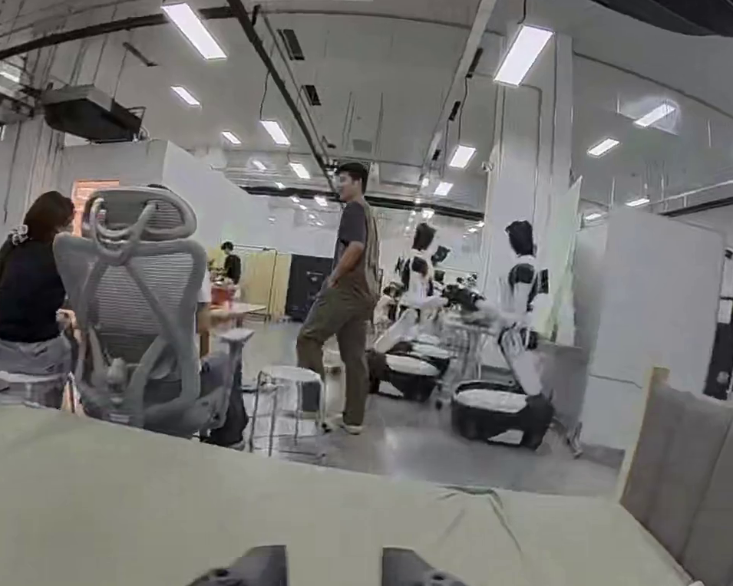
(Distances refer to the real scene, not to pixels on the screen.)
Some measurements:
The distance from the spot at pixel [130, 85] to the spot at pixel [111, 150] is one hundred thirty-four centimetres.
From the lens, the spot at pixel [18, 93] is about five hundred twenty-five centimetres away.
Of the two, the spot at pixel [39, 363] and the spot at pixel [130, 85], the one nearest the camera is the spot at pixel [39, 363].
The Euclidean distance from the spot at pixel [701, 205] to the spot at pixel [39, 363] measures nine hundred thirty-nine centimetres.
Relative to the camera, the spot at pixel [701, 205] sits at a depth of six hundred sixty-one centimetres.
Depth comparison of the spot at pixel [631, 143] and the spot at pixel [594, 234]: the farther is the spot at pixel [631, 143].
